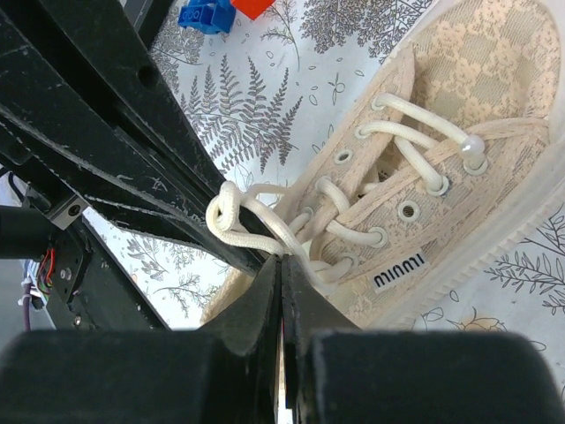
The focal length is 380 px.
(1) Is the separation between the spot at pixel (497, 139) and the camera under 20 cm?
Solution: yes
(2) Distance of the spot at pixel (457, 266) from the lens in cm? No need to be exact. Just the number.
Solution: 16
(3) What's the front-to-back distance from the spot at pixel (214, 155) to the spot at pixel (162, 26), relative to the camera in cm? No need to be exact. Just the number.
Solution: 7
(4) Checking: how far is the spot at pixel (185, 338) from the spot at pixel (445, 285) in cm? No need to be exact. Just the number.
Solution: 17
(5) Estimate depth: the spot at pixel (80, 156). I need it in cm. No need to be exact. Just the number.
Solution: 12
